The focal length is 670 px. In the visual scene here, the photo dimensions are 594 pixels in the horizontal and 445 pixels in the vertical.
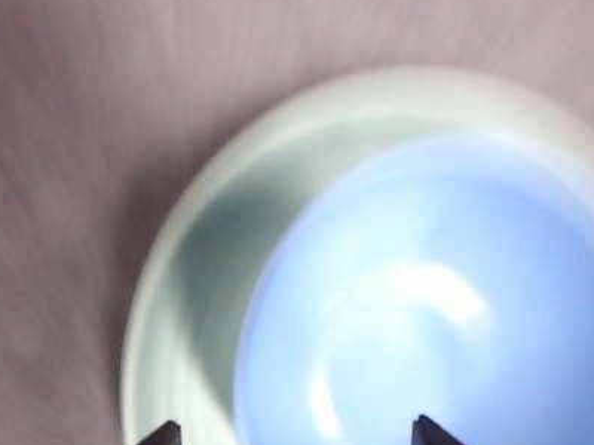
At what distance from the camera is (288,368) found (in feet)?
0.740

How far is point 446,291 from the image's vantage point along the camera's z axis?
0.249m

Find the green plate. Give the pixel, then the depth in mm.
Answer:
(183, 304), 213 mm

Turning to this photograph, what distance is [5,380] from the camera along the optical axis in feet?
0.687

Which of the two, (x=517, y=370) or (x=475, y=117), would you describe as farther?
(x=475, y=117)

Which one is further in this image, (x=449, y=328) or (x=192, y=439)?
(x=449, y=328)

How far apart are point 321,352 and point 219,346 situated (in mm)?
36

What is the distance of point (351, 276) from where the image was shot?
0.240 metres

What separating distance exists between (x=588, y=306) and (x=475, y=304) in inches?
1.51

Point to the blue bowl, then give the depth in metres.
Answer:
(450,367), 0.244 metres

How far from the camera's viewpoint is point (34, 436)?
0.208m

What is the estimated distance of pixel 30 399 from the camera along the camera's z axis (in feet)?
0.690

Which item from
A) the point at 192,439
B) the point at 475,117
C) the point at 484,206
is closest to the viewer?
the point at 192,439

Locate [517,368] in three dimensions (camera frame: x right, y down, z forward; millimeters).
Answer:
(80, 53, 241)

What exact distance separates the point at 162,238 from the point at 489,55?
0.149 m

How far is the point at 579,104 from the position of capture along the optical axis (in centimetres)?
28.2

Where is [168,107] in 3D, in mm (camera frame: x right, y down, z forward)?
(-45, -40, 239)

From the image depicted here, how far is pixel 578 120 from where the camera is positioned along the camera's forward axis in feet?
0.921

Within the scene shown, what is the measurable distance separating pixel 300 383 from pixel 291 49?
0.121 m
